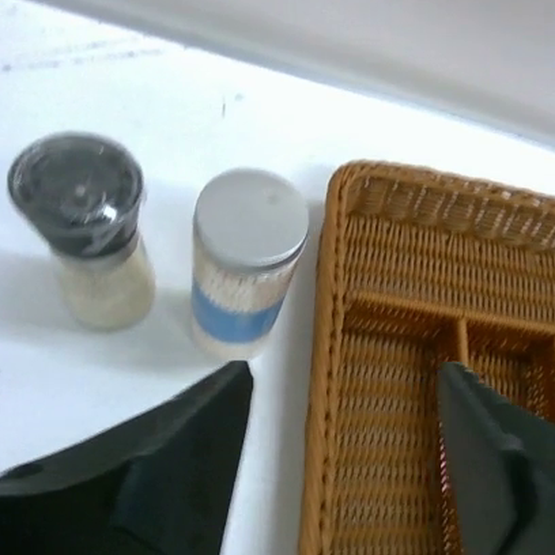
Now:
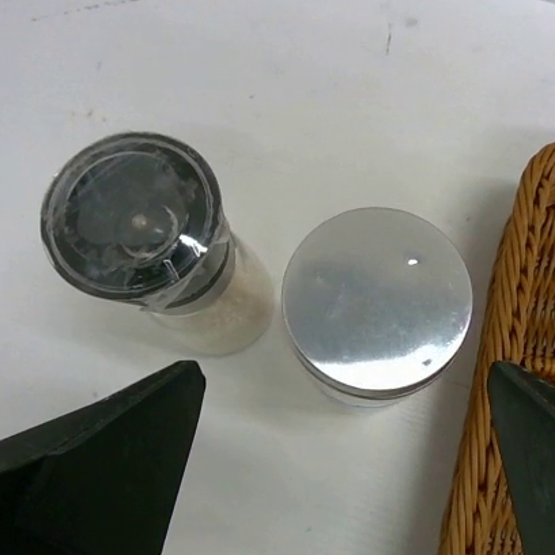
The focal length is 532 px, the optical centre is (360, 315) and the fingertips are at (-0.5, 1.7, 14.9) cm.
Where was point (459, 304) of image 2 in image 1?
[300, 221]
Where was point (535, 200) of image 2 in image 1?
[338, 198]
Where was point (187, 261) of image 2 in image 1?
[107, 226]
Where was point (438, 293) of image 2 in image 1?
[288, 216]
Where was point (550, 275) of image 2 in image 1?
[356, 257]
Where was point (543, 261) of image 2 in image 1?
[351, 248]
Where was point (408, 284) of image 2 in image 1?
[270, 213]
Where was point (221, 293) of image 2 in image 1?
[123, 261]
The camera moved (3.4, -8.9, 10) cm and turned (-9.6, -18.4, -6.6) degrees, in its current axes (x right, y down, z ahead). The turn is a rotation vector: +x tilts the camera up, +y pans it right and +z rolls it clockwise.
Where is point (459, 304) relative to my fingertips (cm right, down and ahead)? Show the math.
Same point in image 1: (300, 221)
Lens distortion: small
Without the rotation = (300, 221) rotated by (9.6, 18.4, 6.6) degrees = (492, 125)
Disparity in y = 125 - 304 = -179 px
Pixels from centre = 125 - 315 = -190 px
Depth = (focal length × move down - pixels from centre × move ahead) / disparity = (532 × (-8.9) - (-190) × 10) / (-179) = (-4734.8 - (-1900)) / (-179) = -2834.8 / (-179) = 15.8 cm
Right of the camera = (x - centre x) × depth / focal length = (459 - 360) × 15.8 / 532 = 2.9 cm
Down from the camera = (y - centre y) × depth / focal length = (304 - 315) × 15.8 / 532 = -0.3 cm
Offset = (right, down, depth) - fingertips = (2.9, -0.3, 15.8) - (-0.5, 1.7, 14.9) = (3.4, -2.0, 0.9) cm
If I closed now, would that point be between the fingertips? no
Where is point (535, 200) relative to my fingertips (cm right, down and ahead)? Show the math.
Same point in image 1: (338, 198)
Lens distortion: small
Without the rotation = (338, 198) rotated by (9.6, 18.4, 6.6) degrees = (538, 100)
Disparity in y = 100 - 200 = -100 px
Pixels from centre = 100 - 315 = -215 px
Depth = (focal length × move down - pixels from centre × move ahead) / disparity = (532 × (-8.9) - (-215) × 10) / (-100) = (-4734.8 - (-2150)) / (-100) = -2584.8 / (-100) = 25.8 cm
Right of the camera = (x - centre x) × depth / focal length = (535 - 360) × 25.8 / 532 = 8.5 cm
Down from the camera = (y - centre y) × depth / focal length = (200 - 315) × 25.8 / 532 = -5.6 cm
Offset = (right, down, depth) - fingertips = (8.5, -5.6, 25.8) - (-0.5, 1.7, 14.9) = (9.0, -7.3, 10.9) cm
If I closed now, would that point be between the fingertips? no
